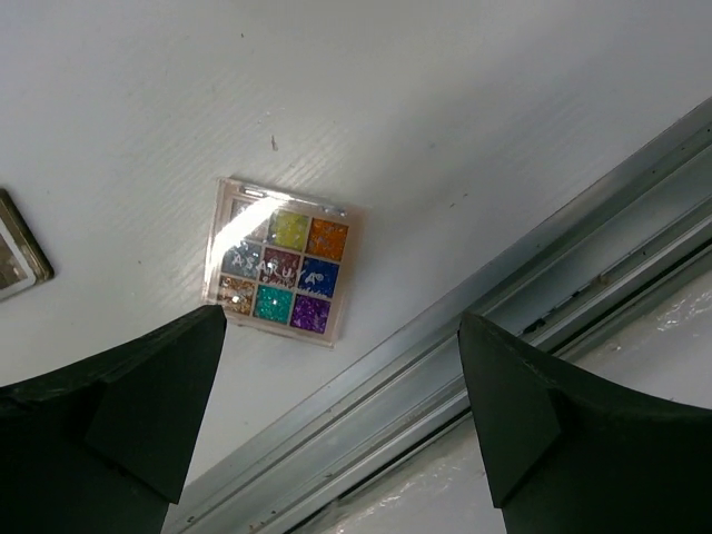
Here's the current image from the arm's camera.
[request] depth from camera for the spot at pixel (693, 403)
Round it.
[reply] About 8 in
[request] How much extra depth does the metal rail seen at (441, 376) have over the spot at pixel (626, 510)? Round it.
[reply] About 7 in
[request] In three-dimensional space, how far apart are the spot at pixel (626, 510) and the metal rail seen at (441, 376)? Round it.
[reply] About 7 in
